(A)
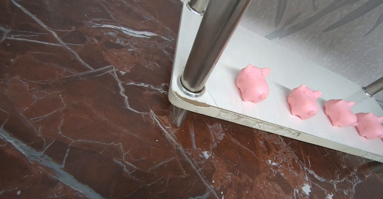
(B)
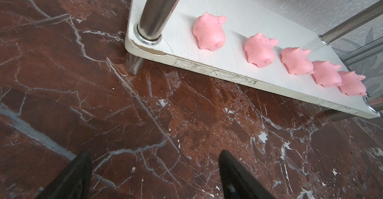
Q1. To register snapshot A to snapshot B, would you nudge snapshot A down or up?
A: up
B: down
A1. A

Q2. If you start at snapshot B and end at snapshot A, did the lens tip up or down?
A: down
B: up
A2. B

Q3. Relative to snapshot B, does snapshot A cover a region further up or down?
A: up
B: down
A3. A

